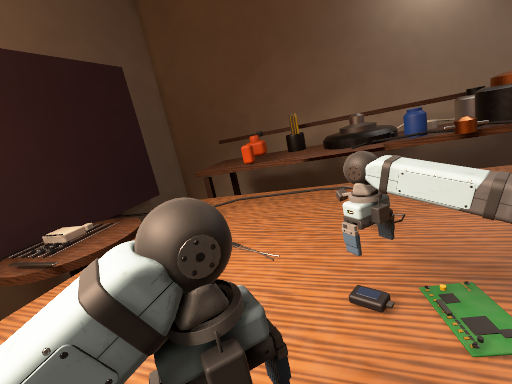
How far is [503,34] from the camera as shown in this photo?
92.33 inches

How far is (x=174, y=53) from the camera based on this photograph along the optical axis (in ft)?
11.023

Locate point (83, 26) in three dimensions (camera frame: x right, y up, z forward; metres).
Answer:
(-1.670, 1.602, 2.654)

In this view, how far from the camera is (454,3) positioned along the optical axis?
2390 millimetres

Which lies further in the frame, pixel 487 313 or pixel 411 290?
pixel 411 290

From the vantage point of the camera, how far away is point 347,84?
2843mm

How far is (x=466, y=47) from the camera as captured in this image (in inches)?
96.42

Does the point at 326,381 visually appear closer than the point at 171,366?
No

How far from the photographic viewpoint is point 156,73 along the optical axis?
3.518 m

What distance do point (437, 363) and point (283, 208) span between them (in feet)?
3.702

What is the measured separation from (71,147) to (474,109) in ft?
10.586

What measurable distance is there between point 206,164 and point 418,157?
2.484 m

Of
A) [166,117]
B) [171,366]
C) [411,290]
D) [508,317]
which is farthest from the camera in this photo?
[166,117]

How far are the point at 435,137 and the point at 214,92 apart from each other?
241.6 centimetres

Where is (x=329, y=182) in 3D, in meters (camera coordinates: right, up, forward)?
(0.858, 0.111, 3.201)

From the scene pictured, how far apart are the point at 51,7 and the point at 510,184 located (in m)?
3.331

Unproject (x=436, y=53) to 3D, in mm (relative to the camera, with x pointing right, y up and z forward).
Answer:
(1666, 1278, 2531)

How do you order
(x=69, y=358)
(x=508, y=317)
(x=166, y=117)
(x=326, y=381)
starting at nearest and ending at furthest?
(x=69, y=358), (x=326, y=381), (x=508, y=317), (x=166, y=117)

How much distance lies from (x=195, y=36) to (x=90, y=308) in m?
3.639

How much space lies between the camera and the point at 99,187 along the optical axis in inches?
97.04

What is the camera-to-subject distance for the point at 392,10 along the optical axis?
254.4 centimetres

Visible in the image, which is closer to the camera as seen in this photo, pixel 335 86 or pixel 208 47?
pixel 335 86

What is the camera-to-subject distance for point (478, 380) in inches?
18.84
